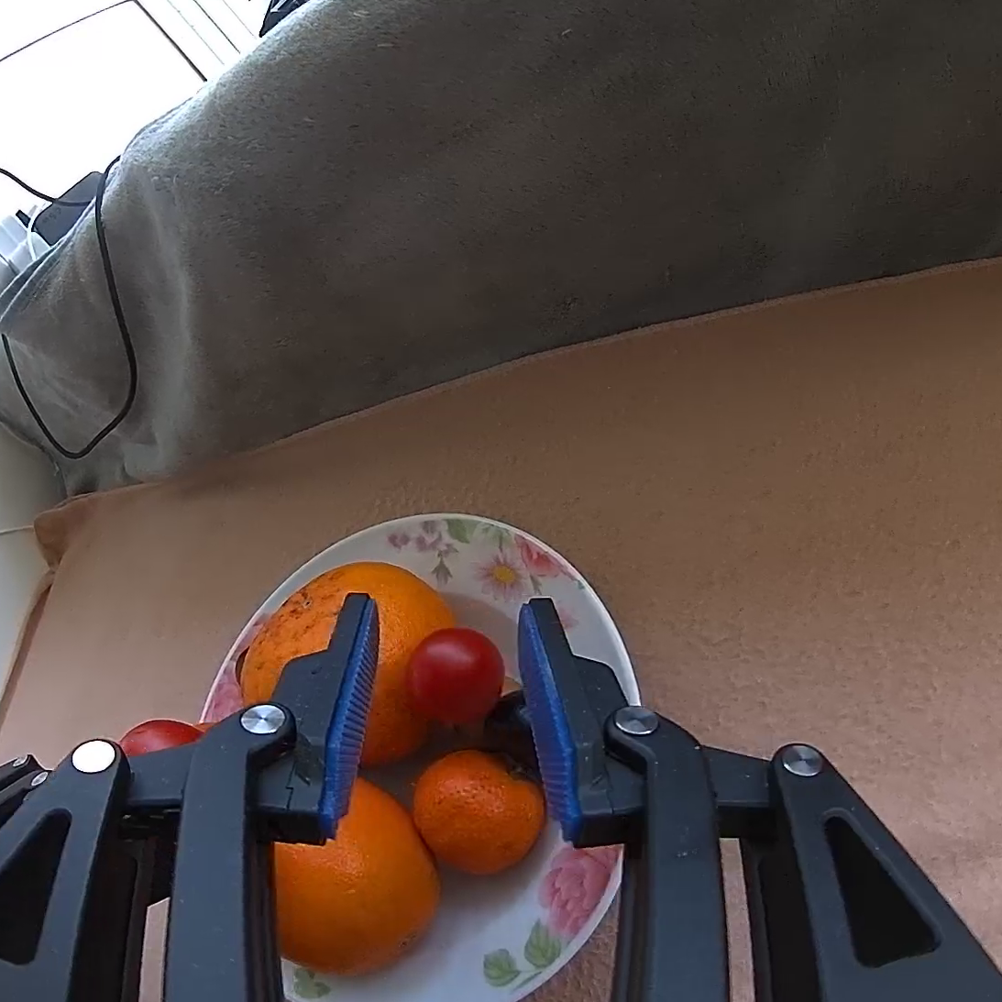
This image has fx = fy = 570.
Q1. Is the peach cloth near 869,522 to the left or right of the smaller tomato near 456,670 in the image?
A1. Right

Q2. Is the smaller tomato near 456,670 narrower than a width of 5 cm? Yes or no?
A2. Yes

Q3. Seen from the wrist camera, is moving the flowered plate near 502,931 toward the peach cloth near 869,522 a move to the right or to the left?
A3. Right

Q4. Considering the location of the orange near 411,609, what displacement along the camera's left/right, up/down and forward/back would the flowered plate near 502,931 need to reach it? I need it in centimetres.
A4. Left by 2.5 cm, up by 8.4 cm, forward by 4.8 cm

